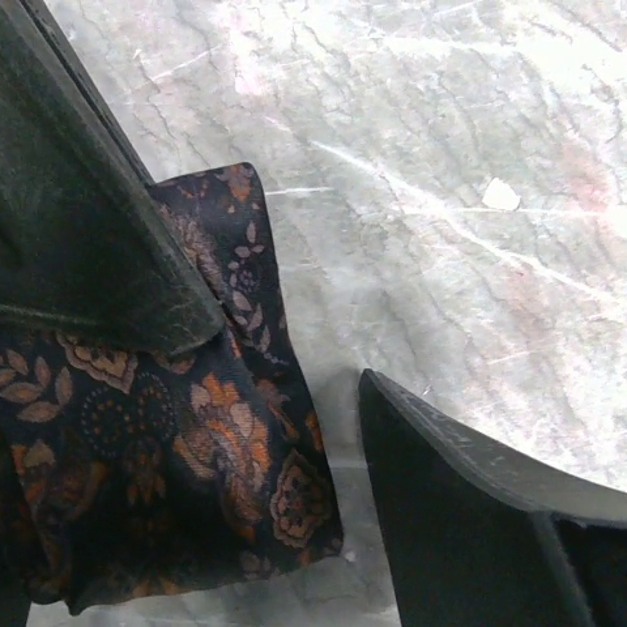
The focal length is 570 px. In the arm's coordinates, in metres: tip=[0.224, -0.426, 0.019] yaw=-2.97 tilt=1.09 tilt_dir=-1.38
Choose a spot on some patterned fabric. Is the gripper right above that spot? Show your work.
Patterned fabric: at (161, 480)
Where the gripper would land: (219, 383)
Error right in the image ≈ -0.007 m
Error up in the image ≈ -0.021 m
Image right, in the arm's axes = (cos(yaw), sin(yaw)) = (cos(-2.97), sin(-2.97)) = (-0.985, -0.171)
Image up, in the arm's axes = (-sin(yaw), cos(yaw)) = (0.171, -0.985)
Move = error right · image right + error up · image up = -0.007 · (-0.985, -0.171) + (-0.021) · (0.171, -0.985) = (0.003, 0.022) m
New position = tip + move = (0.224, -0.426) + (0.003, 0.022) = (0.227, -0.404) m
Distance to move = √(0.003² + 0.022²) = 0.022 m
Lined up (within 0.02 m)? 0.022 ≥ 0.02, so no
